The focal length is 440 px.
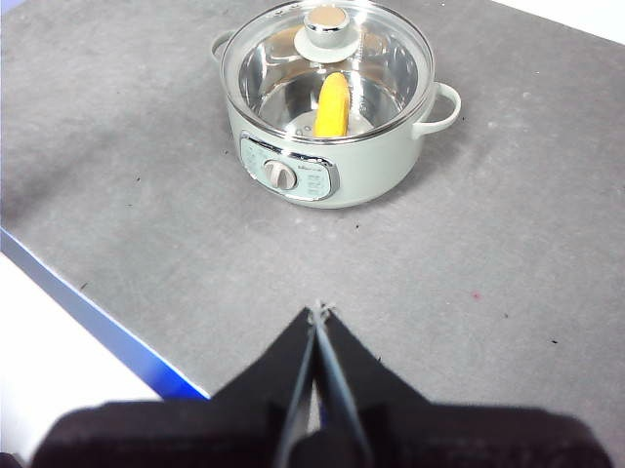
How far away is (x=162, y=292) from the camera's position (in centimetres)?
50.4

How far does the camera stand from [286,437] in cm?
7.7

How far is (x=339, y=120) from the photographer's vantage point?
539mm

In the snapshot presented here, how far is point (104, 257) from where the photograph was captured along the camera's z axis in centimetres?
52.7

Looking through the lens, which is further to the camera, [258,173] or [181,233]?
[181,233]

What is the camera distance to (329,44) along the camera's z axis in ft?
1.508

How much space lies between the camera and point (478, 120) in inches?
24.67

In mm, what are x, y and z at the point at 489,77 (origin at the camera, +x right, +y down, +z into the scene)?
(256, -235, 669)

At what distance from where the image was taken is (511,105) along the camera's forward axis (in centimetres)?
63.9

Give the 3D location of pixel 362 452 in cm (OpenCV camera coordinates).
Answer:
(0.7, 3.6, 7.2)

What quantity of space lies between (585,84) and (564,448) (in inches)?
29.45

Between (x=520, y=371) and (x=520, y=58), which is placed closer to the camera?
(x=520, y=371)

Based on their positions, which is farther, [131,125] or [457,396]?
[131,125]

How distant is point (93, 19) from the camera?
2.495ft

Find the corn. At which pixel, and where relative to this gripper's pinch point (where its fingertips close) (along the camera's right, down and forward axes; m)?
[334,104], offset (0.018, -0.186, 0.416)

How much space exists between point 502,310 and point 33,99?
0.716 metres

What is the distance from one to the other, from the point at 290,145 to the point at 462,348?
0.278m

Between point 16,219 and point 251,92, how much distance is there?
0.337 m
